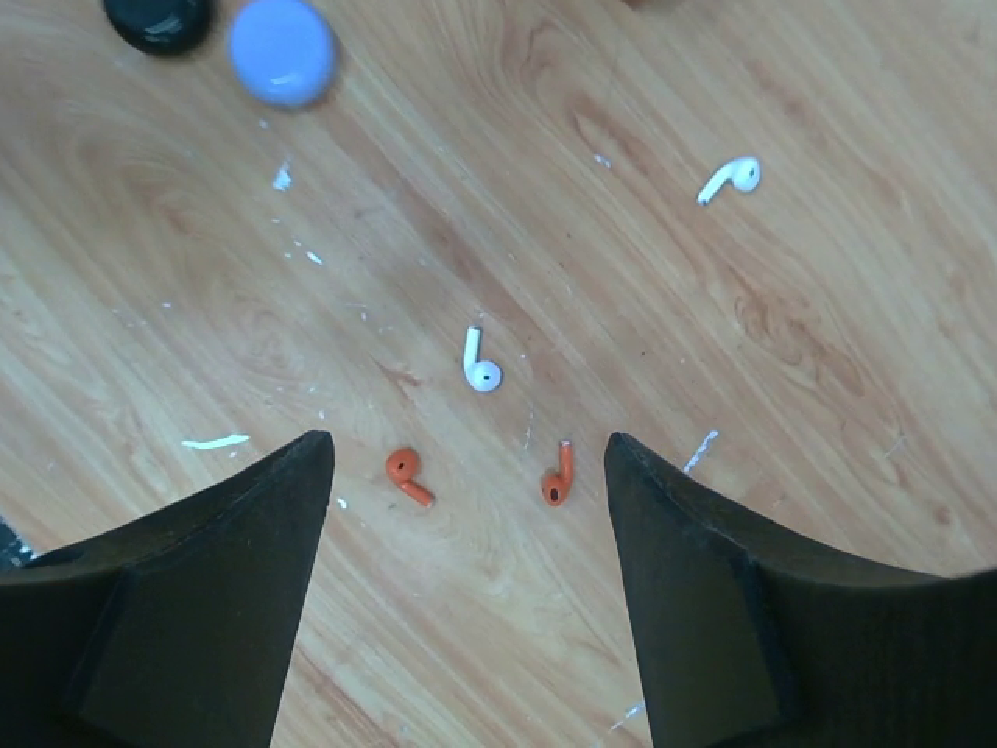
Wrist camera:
(1) Along the gripper's forward direction, how far do the fingertips have left to the orange-red earbud located at (402,466)? Reply in plain English.
Solution: For the fingertips to be even with the orange-red earbud located at (402,466), the arm must advance 7.8 centimetres.
(2) The orange-red earbud located at (402,466) sideways from the fingers: how far? Reply in plain English.
Solution: The side-to-side move that centers the gripper on the orange-red earbud located at (402,466) is 3.9 centimetres to the left.
(3) Report fingertip-to-white earbud located at (742,172) range. Reply in plain English.
Solution: Measured from the fingertips, the white earbud located at (742,172) is 23.1 centimetres away.
